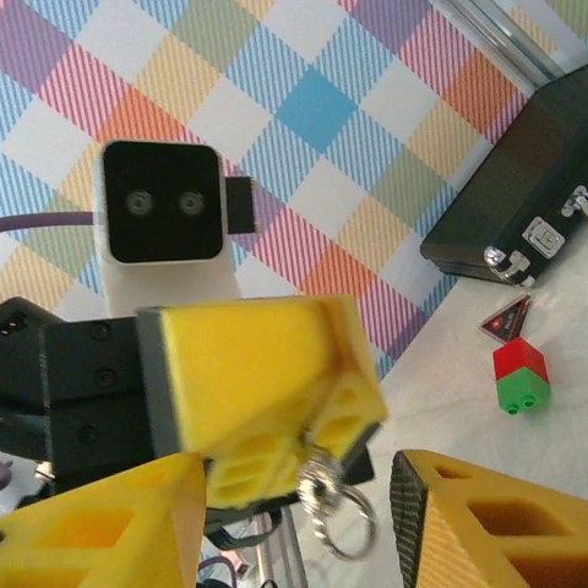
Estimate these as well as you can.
Prompt: Looking at the picture, what's the actual width of the red-and-green block? (Unit: centimetres)
Response: 4.3 centimetres

Prompt: How far does the camera sit from the red-and-green block? (Unit: centimetres)
Response: 41.6 centimetres

Prompt: Checking: how far is the red-and-green block near [521, 368] from the black case near [578, 140]? (Unit: centimetres)
Response: 25.6 centimetres

Prompt: What's the distance to the black case from the camera position? (Unit: centimetres)
Response: 49.3 centimetres

